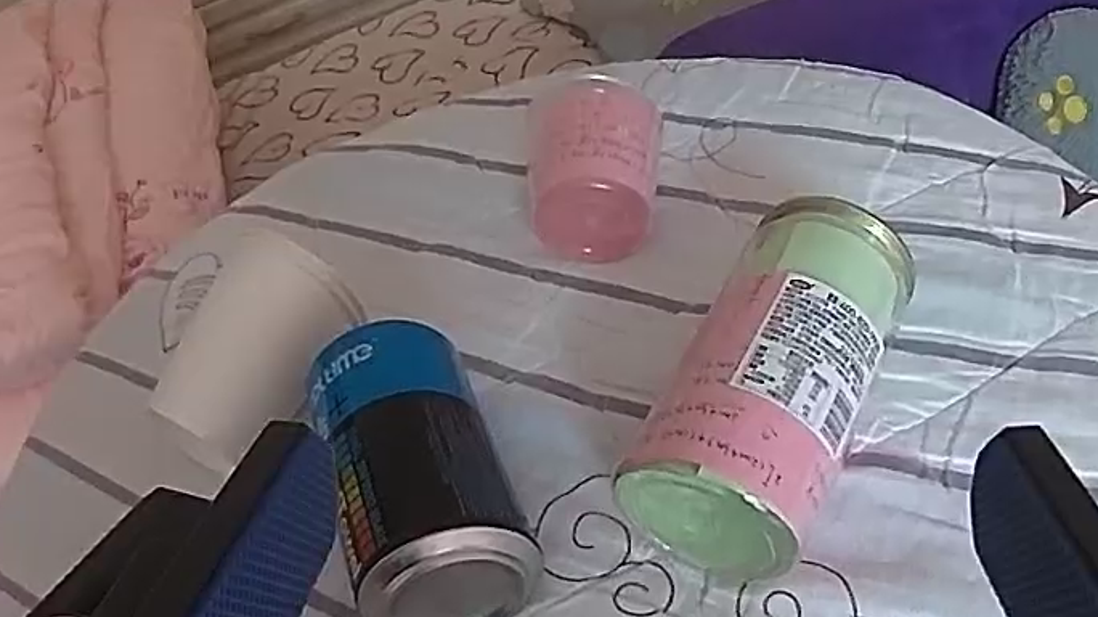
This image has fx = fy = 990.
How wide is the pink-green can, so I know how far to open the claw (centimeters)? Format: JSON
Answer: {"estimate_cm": 6.1}
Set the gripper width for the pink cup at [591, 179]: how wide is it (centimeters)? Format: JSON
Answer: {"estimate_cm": 5.8}
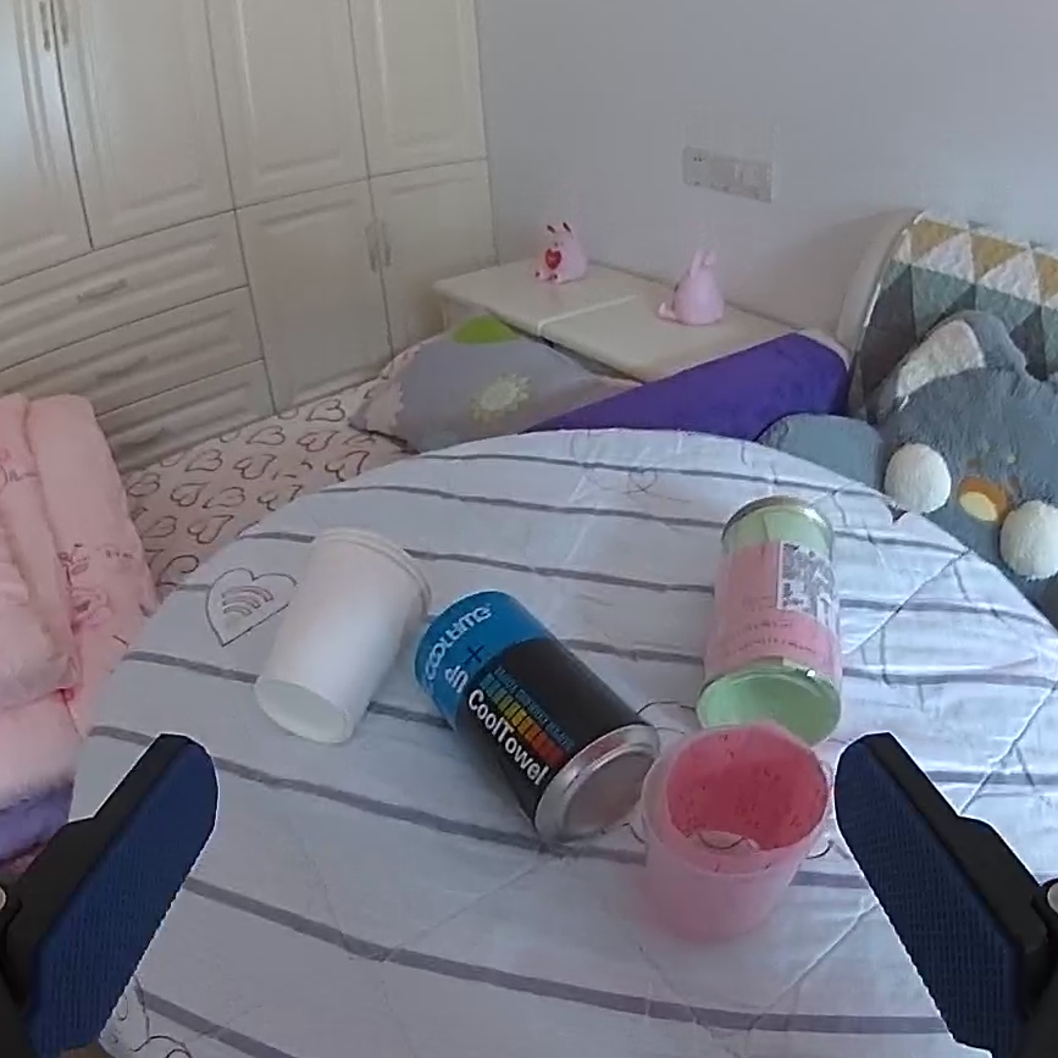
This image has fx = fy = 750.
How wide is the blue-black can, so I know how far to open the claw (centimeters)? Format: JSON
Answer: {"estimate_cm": 5.9}
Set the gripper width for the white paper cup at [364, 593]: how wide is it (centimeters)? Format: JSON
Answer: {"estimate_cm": 5.9}
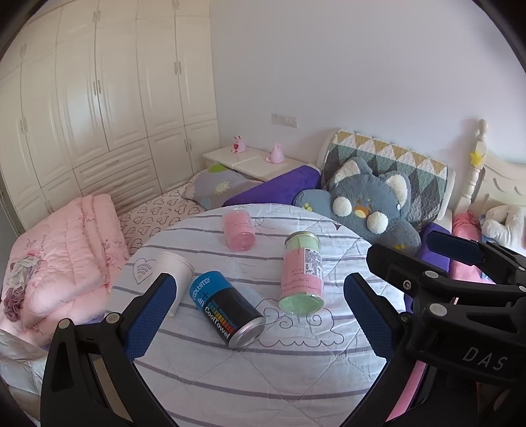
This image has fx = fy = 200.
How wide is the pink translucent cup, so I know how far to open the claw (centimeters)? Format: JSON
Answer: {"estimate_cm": 5.7}
